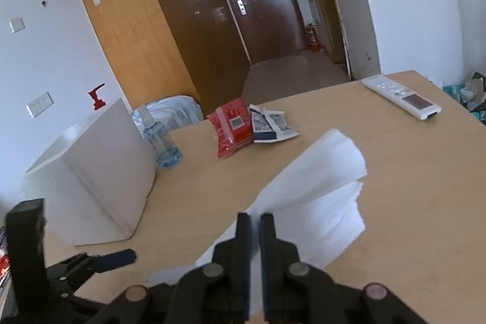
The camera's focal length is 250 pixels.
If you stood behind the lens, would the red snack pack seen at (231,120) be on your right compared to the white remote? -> no
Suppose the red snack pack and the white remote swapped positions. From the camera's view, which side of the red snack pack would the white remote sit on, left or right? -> left
